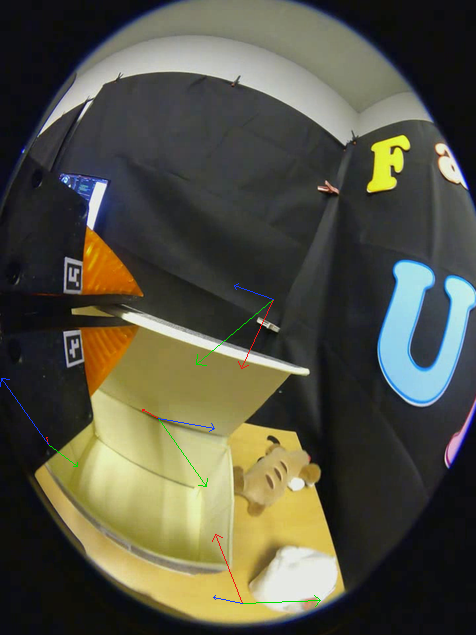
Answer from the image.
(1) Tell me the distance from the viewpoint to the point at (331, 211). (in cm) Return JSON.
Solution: {"result_cm": 84.1}
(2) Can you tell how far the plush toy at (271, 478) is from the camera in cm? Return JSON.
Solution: {"result_cm": 37.1}
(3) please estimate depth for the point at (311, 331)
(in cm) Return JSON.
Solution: {"result_cm": 83.4}
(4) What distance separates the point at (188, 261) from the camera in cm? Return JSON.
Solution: {"result_cm": 81.9}
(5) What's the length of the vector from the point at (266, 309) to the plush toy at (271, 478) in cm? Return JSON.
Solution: {"result_cm": 68.0}
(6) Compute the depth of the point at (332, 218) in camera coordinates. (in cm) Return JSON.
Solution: {"result_cm": 83.9}
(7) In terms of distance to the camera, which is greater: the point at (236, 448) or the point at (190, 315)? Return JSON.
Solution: {"result": "point at (190, 315)"}
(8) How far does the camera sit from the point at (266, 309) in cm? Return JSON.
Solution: {"result_cm": 93.2}
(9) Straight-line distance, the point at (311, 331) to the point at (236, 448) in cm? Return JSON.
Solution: {"result_cm": 55.5}
